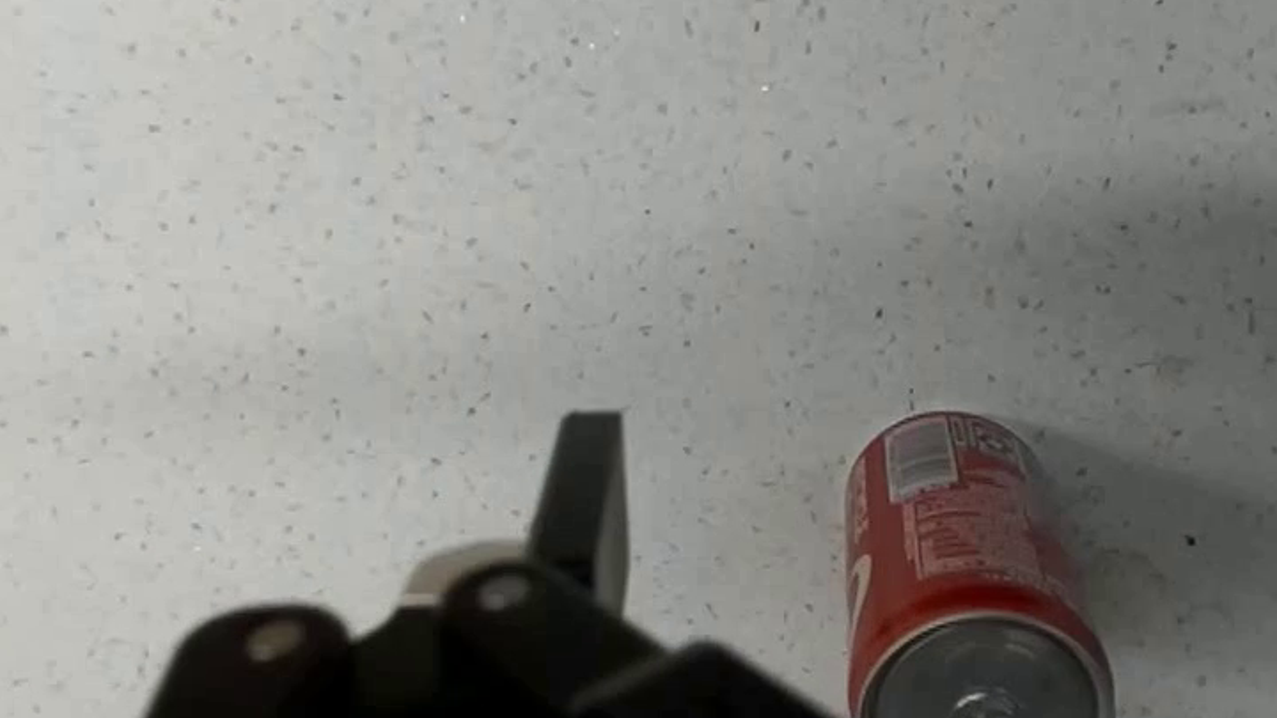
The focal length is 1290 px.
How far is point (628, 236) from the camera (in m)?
0.354
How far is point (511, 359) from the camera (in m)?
0.368
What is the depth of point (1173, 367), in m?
0.354
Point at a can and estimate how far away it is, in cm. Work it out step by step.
Position in the image: (979, 671)
Opposite edges: (846, 589), (1076, 572)
Span in pixels = √((1076 − 846)² + (589 − 572)²) = 231 px
True span ≈ 5.2 cm
Distance from the camera = focal length × true span ÷ span in pixels = 1290 × 5.2 ÷ 231 = 29.0 cm
